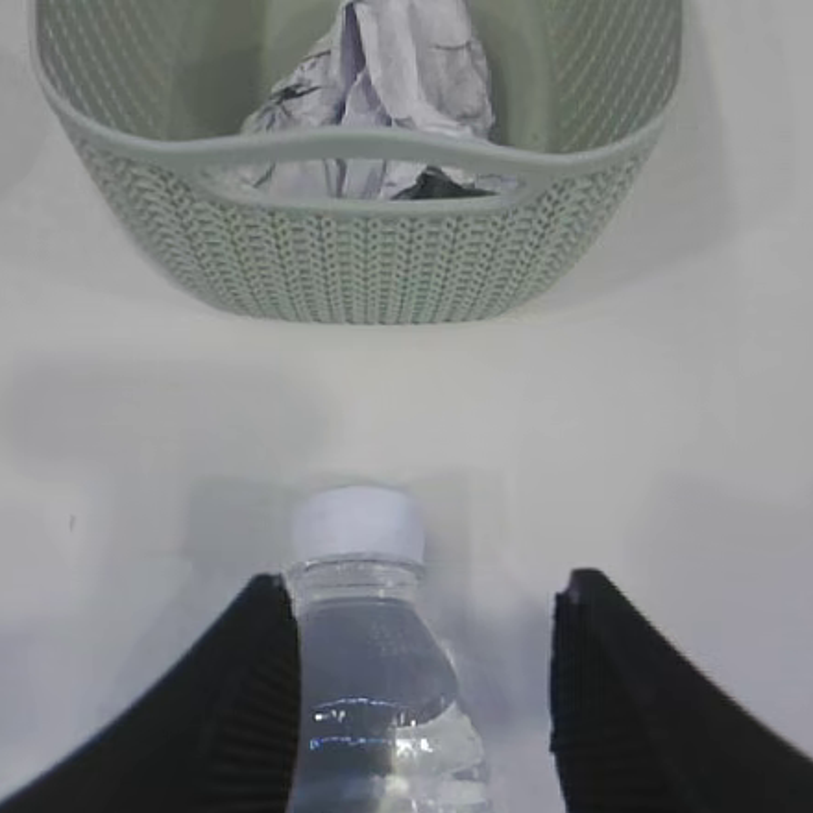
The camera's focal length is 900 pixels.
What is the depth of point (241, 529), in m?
0.248
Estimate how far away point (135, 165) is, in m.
0.193
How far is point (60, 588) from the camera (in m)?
0.238
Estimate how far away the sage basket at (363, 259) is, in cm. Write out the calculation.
True span: about 12.6 cm
Edge pixels: (84, 162), (643, 162)
Span in the image = 643 - 84 = 559 px
Depth = focal length * true span / span in the image = 900 * 12.6 / 559 = 20.3 cm
